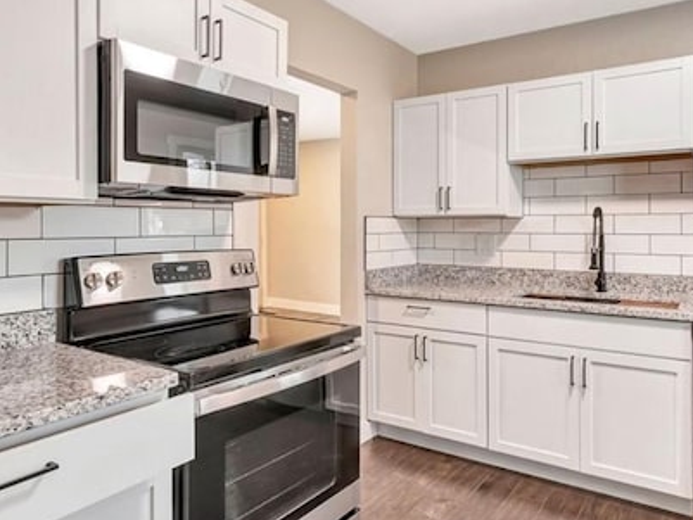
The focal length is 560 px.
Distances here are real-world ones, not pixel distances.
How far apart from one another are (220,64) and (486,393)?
1.97m

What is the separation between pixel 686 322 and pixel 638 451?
622 mm

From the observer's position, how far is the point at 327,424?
6.00ft

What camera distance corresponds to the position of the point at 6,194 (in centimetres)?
139

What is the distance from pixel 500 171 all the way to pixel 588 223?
57cm

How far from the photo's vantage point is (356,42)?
313 cm

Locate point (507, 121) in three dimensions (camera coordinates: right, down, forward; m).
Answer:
(0.88, -0.75, 3.01)

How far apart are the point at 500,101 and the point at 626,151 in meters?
0.74

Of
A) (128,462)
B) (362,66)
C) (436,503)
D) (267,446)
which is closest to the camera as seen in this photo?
(128,462)

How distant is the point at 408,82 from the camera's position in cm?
362

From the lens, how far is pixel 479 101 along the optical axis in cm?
311

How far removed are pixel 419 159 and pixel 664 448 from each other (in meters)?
2.00

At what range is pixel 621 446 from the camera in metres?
2.40

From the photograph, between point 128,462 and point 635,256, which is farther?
point 635,256

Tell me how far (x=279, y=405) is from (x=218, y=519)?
338mm

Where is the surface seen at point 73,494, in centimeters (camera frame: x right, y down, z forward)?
(-53, 46, 112)

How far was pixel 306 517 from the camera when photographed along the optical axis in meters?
1.74

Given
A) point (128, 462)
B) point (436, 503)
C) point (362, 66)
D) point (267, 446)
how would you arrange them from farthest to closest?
point (362, 66) → point (436, 503) → point (267, 446) → point (128, 462)

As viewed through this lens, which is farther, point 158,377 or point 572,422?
point 572,422

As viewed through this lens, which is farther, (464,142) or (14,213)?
(464,142)

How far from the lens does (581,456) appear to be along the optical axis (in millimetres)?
2513

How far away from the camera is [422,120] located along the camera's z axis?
11.0 feet

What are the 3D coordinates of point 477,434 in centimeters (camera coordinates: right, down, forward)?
(69, 91, 284)
